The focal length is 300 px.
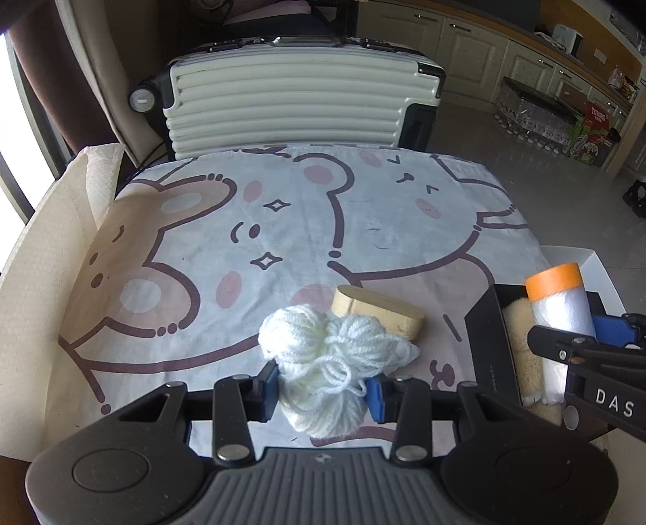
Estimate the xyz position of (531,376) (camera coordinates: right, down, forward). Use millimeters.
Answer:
(189, 74, 216)

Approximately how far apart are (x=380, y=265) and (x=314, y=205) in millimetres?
133

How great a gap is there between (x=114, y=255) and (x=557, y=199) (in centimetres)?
126.9

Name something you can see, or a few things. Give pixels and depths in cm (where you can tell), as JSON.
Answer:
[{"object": "tan oval wooden block", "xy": [380, 311]}, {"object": "cream padded sheet", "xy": [45, 259]}, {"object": "ribbed white suitcase", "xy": [299, 97], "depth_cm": 41.1}, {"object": "black box", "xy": [491, 343], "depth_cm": 25.9}]

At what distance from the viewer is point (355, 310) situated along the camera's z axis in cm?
28.1

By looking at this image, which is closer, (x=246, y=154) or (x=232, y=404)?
(x=232, y=404)

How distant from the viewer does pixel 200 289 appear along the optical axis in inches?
12.91

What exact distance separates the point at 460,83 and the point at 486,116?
0.22 meters

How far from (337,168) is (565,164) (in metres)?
1.36

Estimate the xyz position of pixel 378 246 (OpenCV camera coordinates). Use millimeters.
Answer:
(72, -61, 372)

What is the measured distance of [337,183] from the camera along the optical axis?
1.440 ft

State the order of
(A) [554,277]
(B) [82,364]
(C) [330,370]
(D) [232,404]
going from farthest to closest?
(B) [82,364], (A) [554,277], (C) [330,370], (D) [232,404]

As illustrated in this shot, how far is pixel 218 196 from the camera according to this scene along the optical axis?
417 millimetres

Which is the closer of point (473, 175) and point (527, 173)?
point (473, 175)

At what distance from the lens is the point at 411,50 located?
0.43m

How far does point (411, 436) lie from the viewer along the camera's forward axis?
2.62 inches

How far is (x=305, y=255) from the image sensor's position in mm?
358

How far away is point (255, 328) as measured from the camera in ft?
1.00
